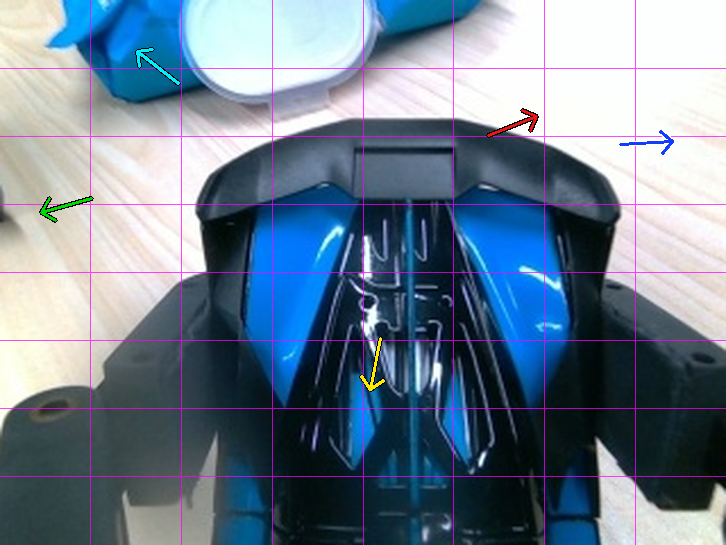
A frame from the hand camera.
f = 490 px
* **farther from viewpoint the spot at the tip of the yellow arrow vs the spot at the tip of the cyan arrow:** spot at the tip of the cyan arrow
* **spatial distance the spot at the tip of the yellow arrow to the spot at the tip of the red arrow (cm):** 16.9
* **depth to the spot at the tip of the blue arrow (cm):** 18.9
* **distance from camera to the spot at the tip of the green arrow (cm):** 21.1
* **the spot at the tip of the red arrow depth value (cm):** 20.6
